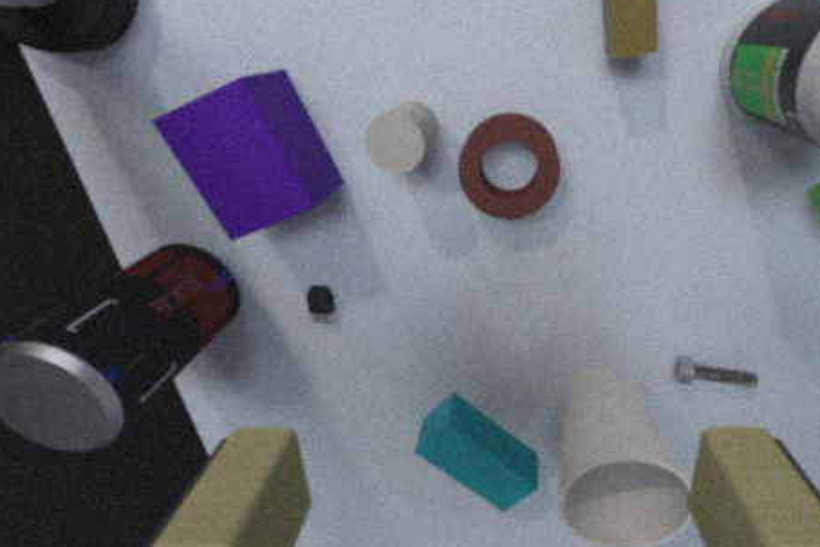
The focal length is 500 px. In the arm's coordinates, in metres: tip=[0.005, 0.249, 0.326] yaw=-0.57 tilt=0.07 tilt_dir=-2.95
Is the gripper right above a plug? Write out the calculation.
Plug: pixel (320, 304)
Going straight down, the gripper lands at: (515, 158)
Gap right in the image ≈ -0.129 m
Gap up in the image ≈ -0.093 m
Image right, in the arm's axes = (cos(yaw), sin(yaw)) = (cos(-0.57), sin(-0.57)) = (0.842, -0.540)
Image up, in the arm's axes = (-sin(yaw), cos(yaw)) = (0.540, 0.842)
Move = gap right × image right + gap up × image up = -0.129 × (0.842, -0.540) + (-0.093) × (0.540, 0.842) = (-0.159, -0.009) m
Target = tip + move = (0.005, 0.249) + (-0.159, -0.009) = (-0.154, 0.240) m
Length of the move = √((-0.159)² + (-0.009)²) = 0.159 m
Lined up (within 0.02 m)? 0.159 ≥ 0.02, so no
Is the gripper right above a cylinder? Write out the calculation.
Cylinder: pixel (401, 136)
Going straight down, the gripper lands at: (515, 158)
Gap right in the image ≈ -0.055 m
Gap up in the image ≈ 0.022 m
Image right, in the arm's axes = (cos(yaw), sin(yaw)) = (cos(-0.57), sin(-0.57)) = (0.842, -0.540)
Image up, in the arm's axes = (-sin(yaw), cos(yaw)) = (0.540, 0.842)
Move = gap right × image right + gap up × image up = -0.055 × (0.842, -0.540) + 0.022 × (0.540, 0.842) = (-0.034, 0.048) m
Target = tip + move = (0.005, 0.249) + (-0.034, 0.048) = (-0.029, 0.297) m
Length of the move = √((-0.034)² + 0.048²) = 0.059 m
Lined up (within 0.02 m)? 0.059 ≥ 0.02, so no
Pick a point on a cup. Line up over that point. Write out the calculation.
Cup: pixel (618, 490)
Going straight down, the gripper lands at: (515, 158)
Gap right in the image ≈ 0.068 m
Gap up in the image ≈ -0.202 m
Image right, in the arm's axes = (cos(yaw), sin(yaw)) = (cos(-0.57), sin(-0.57)) = (0.842, -0.540)
Image up, in the arm's axes = (-sin(yaw), cos(yaw)) = (0.540, 0.842)
Move = gap right × image right + gap up × image up = 0.068 × (0.842, -0.540) + (-0.202) × (0.540, 0.842) = (-0.052, -0.207) m
Target = tip + move = (0.005, 0.249) + (-0.052, -0.207) = (-0.047, 0.042) m
Length of the move = √((-0.052)² + (-0.207)²) = 0.213 m
Lined up already (within 0.02 m)? 0.213 ≥ 0.02, so no
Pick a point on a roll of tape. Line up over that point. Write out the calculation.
Roll of tape: pixel (510, 197)
Going straight down, the gripper lands at: (515, 158)
Gap right in the image ≈ -0.003 m
Gap up in the image ≈ -0.019 m
Image right, in the arm's axes = (cos(yaw), sin(yaw)) = (cos(-0.57), sin(-0.57)) = (0.842, -0.540)
Image up, in the arm's axes = (-sin(yaw), cos(yaw)) = (0.540, 0.842)
Move = gap right × image right + gap up × image up = -0.003 × (0.842, -0.540) + (-0.019) × (0.540, 0.842) = (-0.013, -0.014) m
Target = tip + move = (0.005, 0.249) + (-0.013, -0.014) = (-0.008, 0.235) m
Length of the move = √((-0.013)² + (-0.014)²) = 0.019 m
Lined up already (within 0.02 m)? 0.019 < 0.02, so yes
